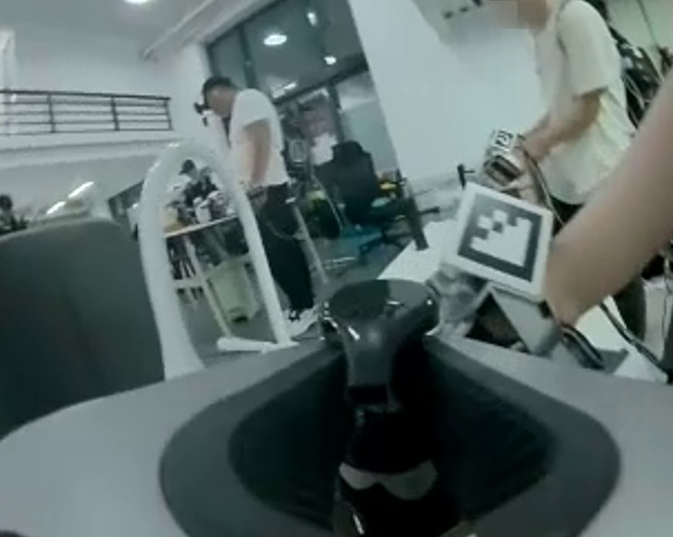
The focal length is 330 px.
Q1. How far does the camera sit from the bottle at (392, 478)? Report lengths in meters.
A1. approx. 0.12 m

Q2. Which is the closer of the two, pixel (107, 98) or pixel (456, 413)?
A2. pixel (456, 413)

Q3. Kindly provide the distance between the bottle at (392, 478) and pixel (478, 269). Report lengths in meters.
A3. approx. 0.13 m

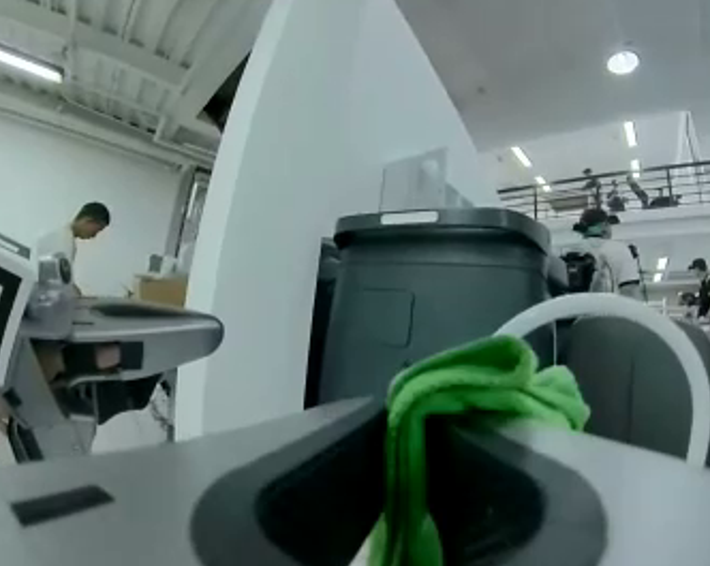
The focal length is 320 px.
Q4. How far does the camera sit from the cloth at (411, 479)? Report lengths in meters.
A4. approx. 0.10 m

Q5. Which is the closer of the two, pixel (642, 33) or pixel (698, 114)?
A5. pixel (642, 33)

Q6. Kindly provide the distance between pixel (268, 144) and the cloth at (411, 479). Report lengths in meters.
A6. approx. 0.73 m

